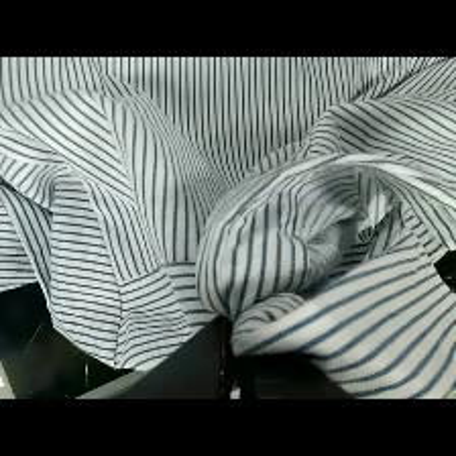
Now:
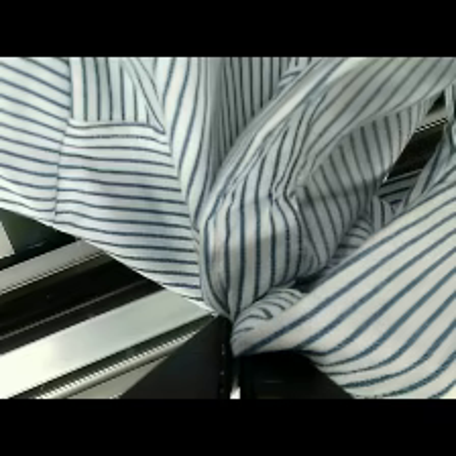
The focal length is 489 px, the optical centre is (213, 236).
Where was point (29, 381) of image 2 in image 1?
out of view
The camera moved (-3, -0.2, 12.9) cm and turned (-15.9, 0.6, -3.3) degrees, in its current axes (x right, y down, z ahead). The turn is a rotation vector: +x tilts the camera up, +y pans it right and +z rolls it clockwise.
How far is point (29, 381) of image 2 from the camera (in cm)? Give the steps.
Same point in image 1: out of view, so can't triangulate
Estimated depth ≈ 26.3 cm
